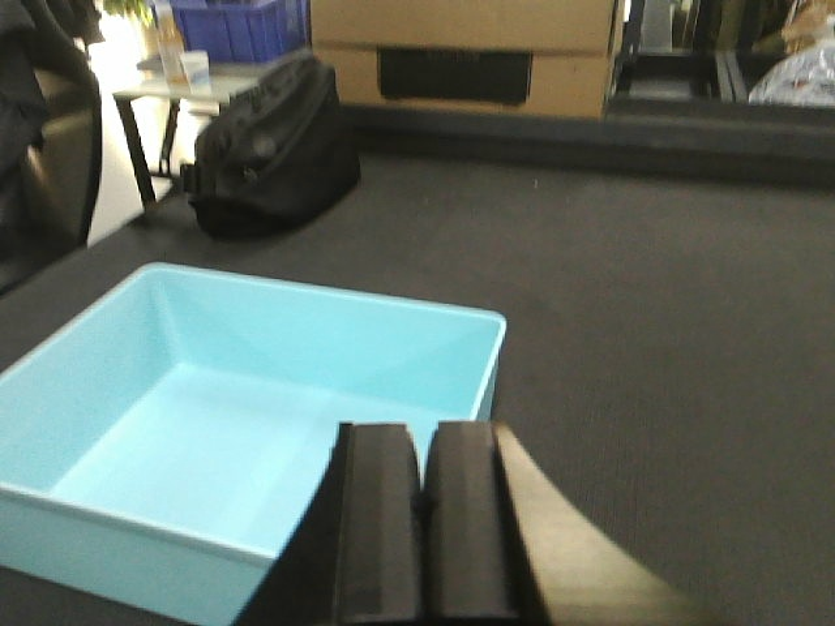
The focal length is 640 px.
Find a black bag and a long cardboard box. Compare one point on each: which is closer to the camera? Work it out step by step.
Black bag: at (268, 145), depth ~ 83.3 cm
Long cardboard box: at (463, 54), depth ~ 107.7 cm
Compare the depths: 83.3 < 107.7
Closer: black bag
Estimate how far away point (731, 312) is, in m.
0.67
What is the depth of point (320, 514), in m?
0.09
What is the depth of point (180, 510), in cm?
46.1
